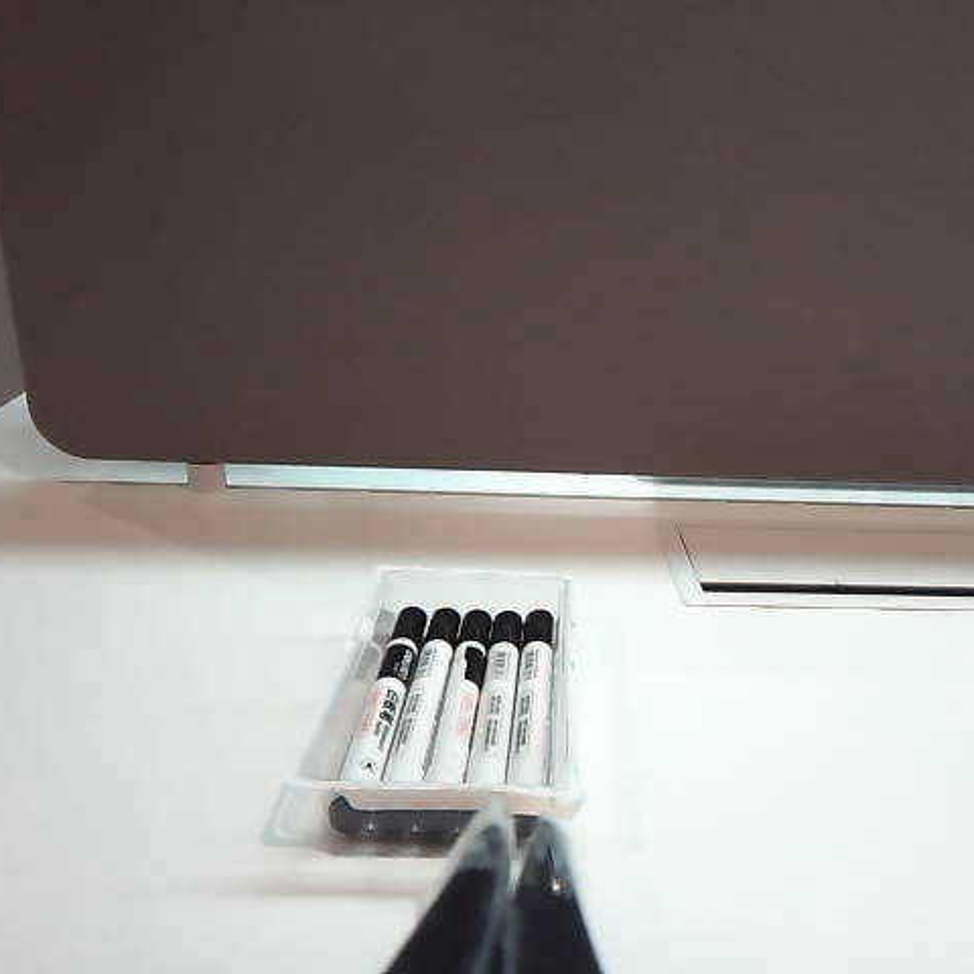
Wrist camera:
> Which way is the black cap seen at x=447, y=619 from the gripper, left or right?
It's left for the black cap seen at x=447, y=619.
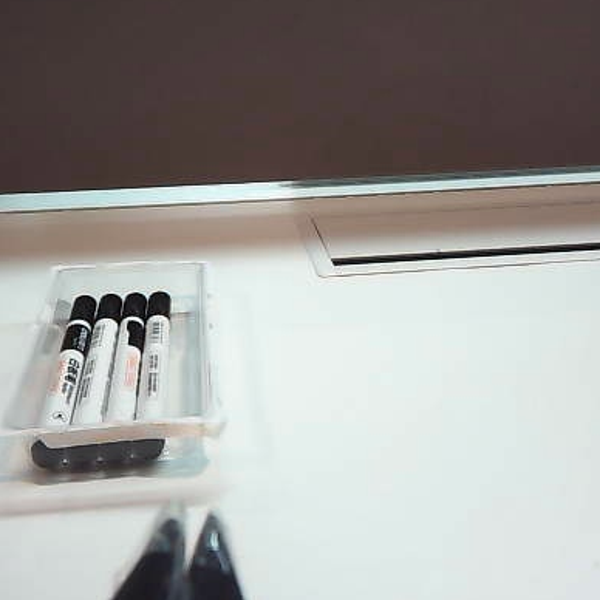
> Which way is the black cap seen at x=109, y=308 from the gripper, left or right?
It's left for the black cap seen at x=109, y=308.
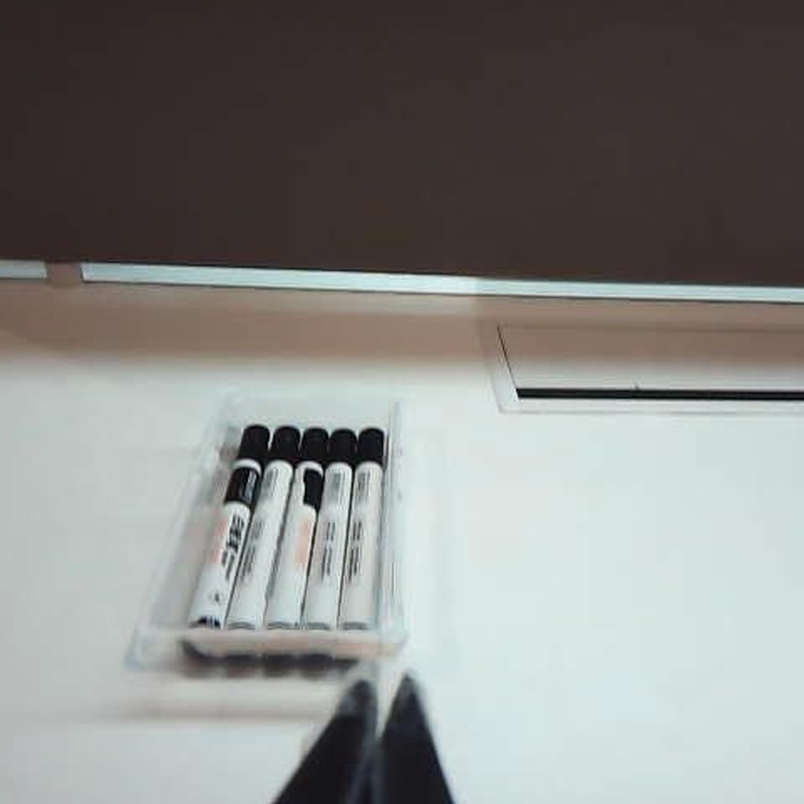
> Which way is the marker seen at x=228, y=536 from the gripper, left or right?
It's left for the marker seen at x=228, y=536.
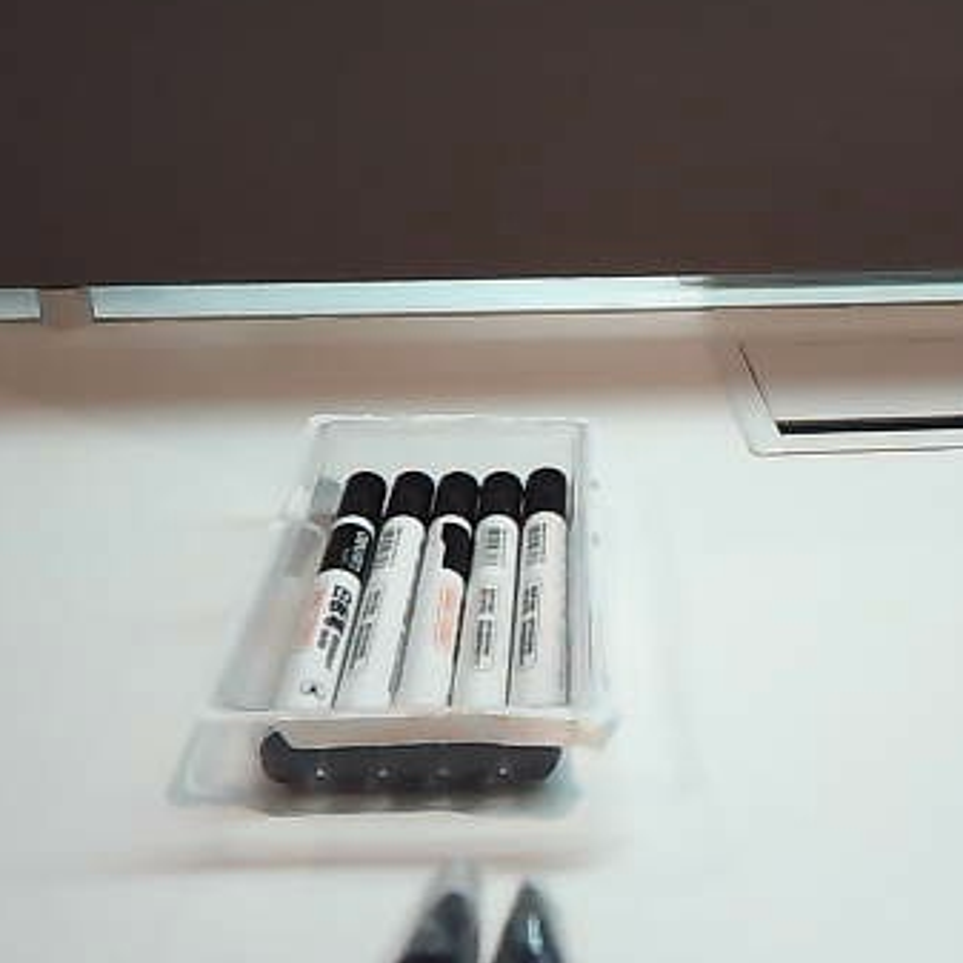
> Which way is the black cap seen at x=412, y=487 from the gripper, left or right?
It's left for the black cap seen at x=412, y=487.
